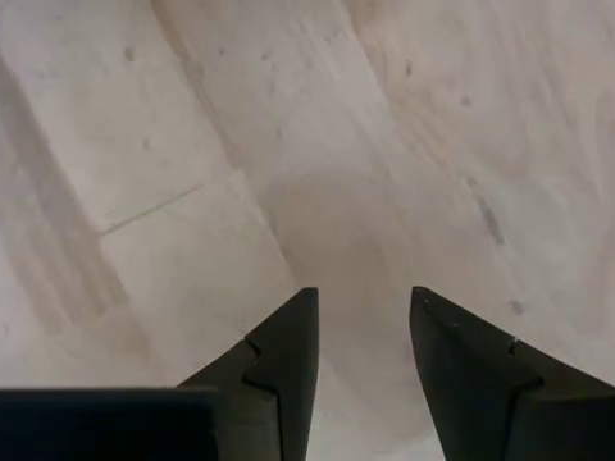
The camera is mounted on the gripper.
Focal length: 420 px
Q: Of pixel (285,352) and pixel (132,368), which is a longer way from the camera?
A: Pixel (132,368)
Q: I need to know which of pixel (301,398) and pixel (534,108) is farther from the camera.
A: Pixel (534,108)
Q: Would you say pixel (183,41) sits under 80 mm away from the camera? (Y/N)
A: N
